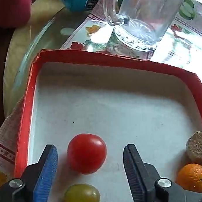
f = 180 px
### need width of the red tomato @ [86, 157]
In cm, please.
3.1 centimetres

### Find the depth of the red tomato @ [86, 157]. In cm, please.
13.1 centimetres

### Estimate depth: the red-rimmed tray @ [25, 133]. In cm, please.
13.4 centimetres

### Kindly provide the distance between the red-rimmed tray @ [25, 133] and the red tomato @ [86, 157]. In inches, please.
2.0 inches

